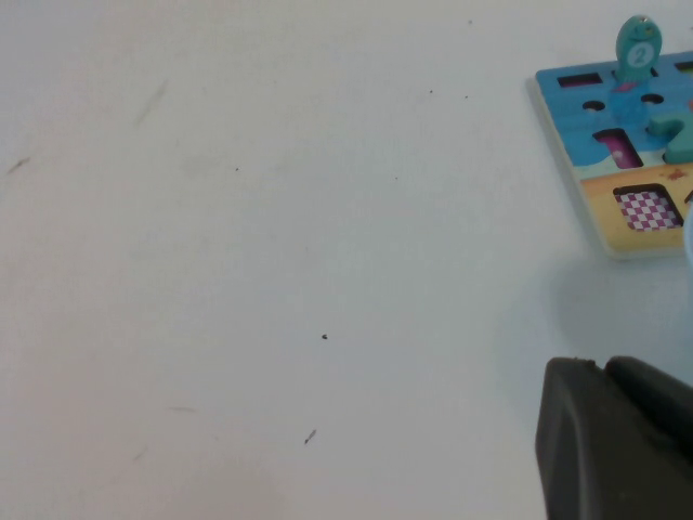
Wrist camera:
Input: What depth does the camera see the point at (157, 161) at (cm)?
Output: About 43.3 cm.
Input: What depth does the camera see the point at (423, 303) at (cm)?
Output: About 31.2 cm.
Input: What depth does the camera see the point at (388, 401) at (cm)?
Output: About 27.6 cm.
Input: What depth does the camera see the point at (445, 231) at (cm)?
Output: About 34.8 cm.
Input: What depth does the camera see the point at (309, 249) at (cm)?
Output: About 35.2 cm.
Input: What depth does the camera see the point at (579, 167) at (cm)?
Output: About 35.9 cm.
Input: What's the z-distance of the point at (574, 327) from the camera (cm)?
Output: About 28.8 cm.
Input: What's the as-the-crow-flies distance from the point at (574, 327) to the point at (579, 167) (cm)?
Output: About 11.1 cm.
